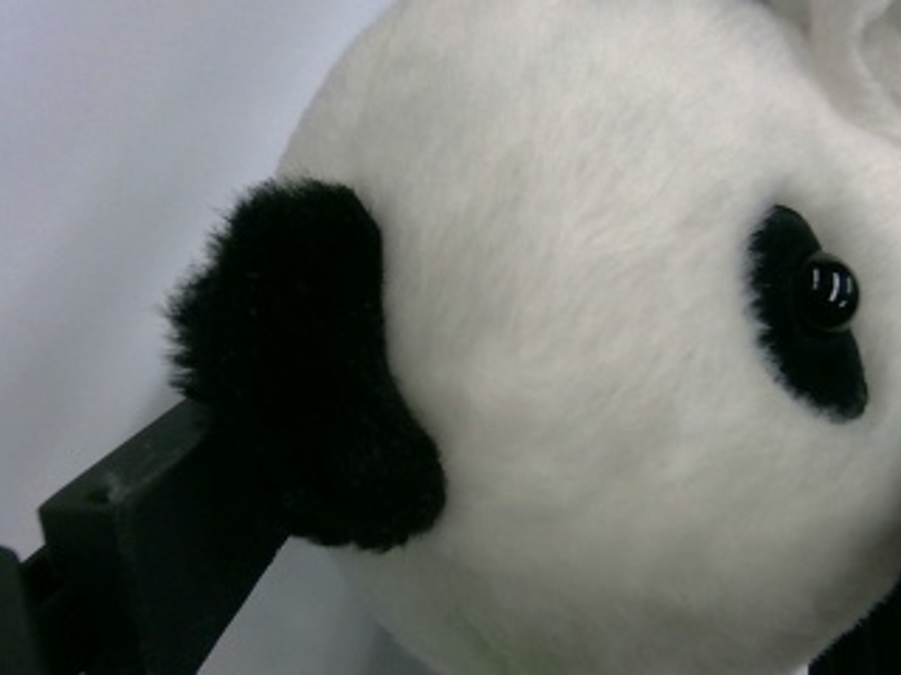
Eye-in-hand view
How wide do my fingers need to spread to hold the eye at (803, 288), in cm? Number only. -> 1.1
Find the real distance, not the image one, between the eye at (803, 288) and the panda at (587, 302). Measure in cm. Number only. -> 2.5
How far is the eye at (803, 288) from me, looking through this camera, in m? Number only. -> 0.070
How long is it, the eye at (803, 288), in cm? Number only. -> 2.7
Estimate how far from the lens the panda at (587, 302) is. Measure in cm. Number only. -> 6.9
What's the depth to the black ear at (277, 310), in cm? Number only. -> 5.9
